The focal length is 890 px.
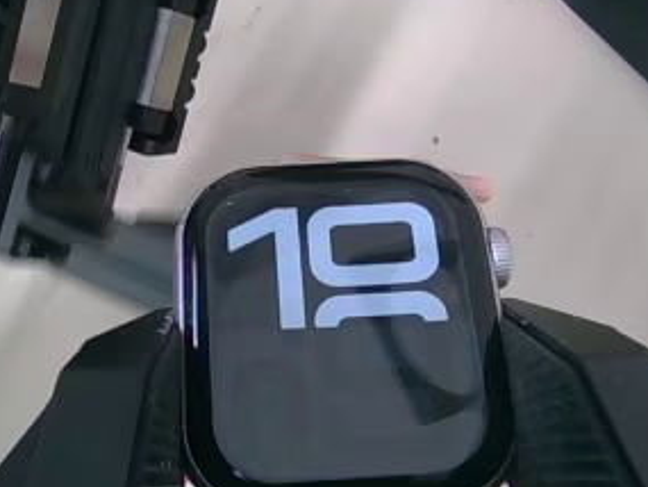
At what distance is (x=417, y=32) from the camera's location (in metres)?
0.273

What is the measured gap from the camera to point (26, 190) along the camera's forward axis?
0.481ft

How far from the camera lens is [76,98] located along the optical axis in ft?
0.509

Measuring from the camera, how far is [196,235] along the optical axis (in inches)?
4.07

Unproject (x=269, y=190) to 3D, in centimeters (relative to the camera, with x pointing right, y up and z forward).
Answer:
(-0.6, 0.6, 10.5)

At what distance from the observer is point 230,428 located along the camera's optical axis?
9.3cm

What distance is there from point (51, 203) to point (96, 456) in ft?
0.294

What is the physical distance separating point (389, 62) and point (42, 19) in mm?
150

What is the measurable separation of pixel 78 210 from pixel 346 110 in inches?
5.37

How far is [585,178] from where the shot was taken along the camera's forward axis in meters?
0.230

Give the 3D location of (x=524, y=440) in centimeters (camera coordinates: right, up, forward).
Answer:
(2.0, -2.0, 9.4)

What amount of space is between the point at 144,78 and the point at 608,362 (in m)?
0.116

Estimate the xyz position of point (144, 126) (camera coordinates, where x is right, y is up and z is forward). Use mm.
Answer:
(-35, 23, 173)

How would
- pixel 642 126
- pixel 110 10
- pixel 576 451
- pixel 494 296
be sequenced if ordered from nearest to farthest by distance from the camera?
pixel 576 451
pixel 494 296
pixel 110 10
pixel 642 126

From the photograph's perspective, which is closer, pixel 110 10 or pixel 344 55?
pixel 110 10

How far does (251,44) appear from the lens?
31.0 centimetres

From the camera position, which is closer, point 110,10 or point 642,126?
point 110,10

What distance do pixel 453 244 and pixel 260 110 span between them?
0.205 metres

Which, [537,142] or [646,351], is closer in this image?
[646,351]

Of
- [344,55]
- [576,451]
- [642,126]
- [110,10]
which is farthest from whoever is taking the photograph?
[344,55]

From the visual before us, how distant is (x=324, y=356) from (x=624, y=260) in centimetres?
14.2

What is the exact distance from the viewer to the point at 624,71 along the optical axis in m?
0.233

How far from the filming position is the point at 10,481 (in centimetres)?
6.8
